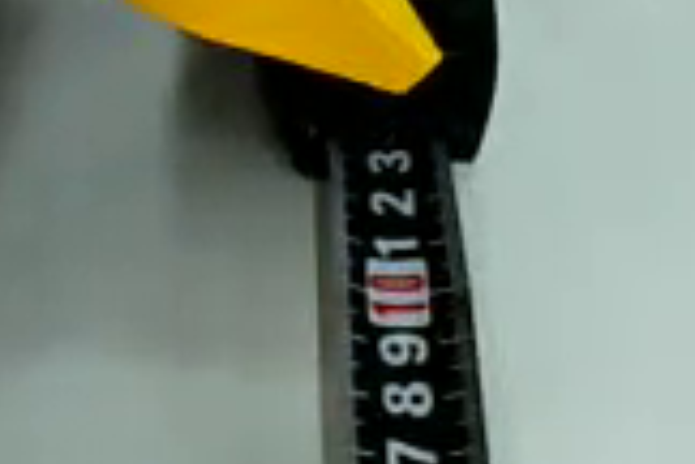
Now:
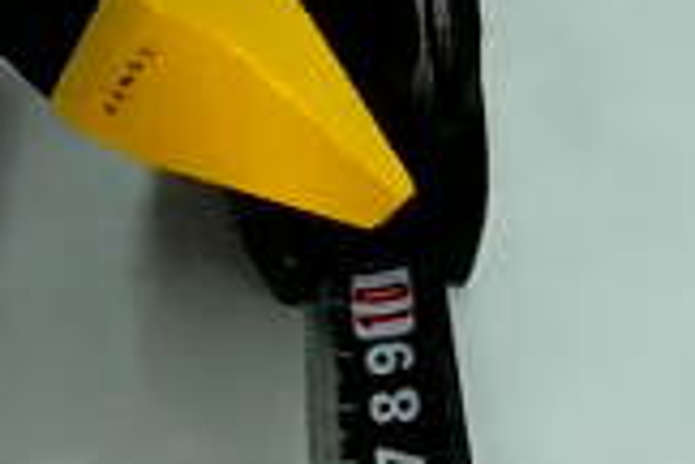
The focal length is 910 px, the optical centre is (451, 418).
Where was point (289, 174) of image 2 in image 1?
[327, 41]
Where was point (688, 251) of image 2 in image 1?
[680, 152]
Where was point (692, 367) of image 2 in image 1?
[684, 255]
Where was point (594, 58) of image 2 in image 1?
out of view
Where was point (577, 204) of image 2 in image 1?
[575, 107]
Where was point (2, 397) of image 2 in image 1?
[22, 283]
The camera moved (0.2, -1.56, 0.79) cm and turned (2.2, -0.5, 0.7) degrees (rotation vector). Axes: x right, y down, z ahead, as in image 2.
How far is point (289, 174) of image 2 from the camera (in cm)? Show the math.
Same point in image 1: (327, 41)
Lens distortion: too large to triangulate
Estimated depth ≈ 12.1 cm
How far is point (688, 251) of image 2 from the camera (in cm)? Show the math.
Same point in image 1: (680, 152)
Lens distortion: too large to triangulate
Estimated depth ≈ 16.8 cm
